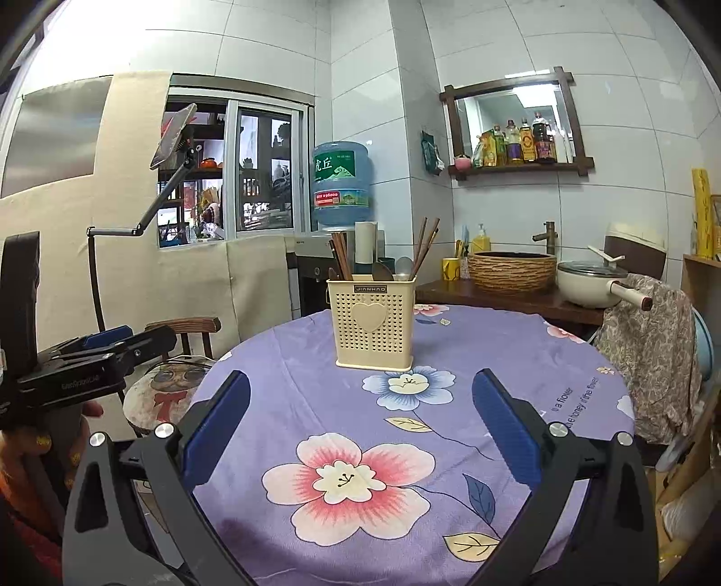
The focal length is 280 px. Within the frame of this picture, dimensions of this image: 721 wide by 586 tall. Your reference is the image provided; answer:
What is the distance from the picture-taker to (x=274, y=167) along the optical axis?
130.5 cm

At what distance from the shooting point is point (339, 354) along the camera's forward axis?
1.582ft

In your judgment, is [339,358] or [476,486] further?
[339,358]

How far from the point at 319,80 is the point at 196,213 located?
102.6cm

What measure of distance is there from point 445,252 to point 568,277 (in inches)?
28.37

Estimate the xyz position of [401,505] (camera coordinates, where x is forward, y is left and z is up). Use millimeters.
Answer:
(186, -36, -187)

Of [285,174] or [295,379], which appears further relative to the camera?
[285,174]

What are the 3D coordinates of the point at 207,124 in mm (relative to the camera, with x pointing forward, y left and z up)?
(1030, 747, 816)

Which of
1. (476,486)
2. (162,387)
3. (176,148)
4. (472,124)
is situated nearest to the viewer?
(476,486)

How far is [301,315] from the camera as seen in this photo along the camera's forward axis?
137.0 cm

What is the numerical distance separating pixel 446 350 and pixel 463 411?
204 millimetres

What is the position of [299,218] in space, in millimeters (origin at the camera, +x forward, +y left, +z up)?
(1364, 311, 368)

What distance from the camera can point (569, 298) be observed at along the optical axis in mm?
728

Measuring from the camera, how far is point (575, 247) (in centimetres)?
98.5

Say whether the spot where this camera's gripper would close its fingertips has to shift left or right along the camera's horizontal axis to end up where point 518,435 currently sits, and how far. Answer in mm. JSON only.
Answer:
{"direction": "right", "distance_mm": 49}

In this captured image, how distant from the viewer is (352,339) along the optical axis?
0.469 metres

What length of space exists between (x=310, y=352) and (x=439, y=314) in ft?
1.278

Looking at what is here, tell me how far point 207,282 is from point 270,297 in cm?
31.7

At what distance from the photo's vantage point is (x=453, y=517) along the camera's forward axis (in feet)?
0.532

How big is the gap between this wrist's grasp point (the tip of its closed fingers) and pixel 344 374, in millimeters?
340

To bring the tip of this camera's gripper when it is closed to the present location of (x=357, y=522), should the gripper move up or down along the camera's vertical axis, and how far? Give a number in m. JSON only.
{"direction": "down", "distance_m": 0.157}

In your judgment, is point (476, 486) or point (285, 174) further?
point (285, 174)

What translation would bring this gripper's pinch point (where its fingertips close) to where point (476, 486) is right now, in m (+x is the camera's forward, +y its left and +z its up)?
(0.064, -0.106, -0.144)

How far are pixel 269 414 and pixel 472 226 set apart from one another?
1.341 metres

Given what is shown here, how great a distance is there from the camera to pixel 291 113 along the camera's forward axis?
121.4 cm

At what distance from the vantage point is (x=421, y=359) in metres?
0.492

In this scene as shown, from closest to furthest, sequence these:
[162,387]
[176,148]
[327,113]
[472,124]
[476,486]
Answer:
[476,486]
[176,148]
[162,387]
[472,124]
[327,113]
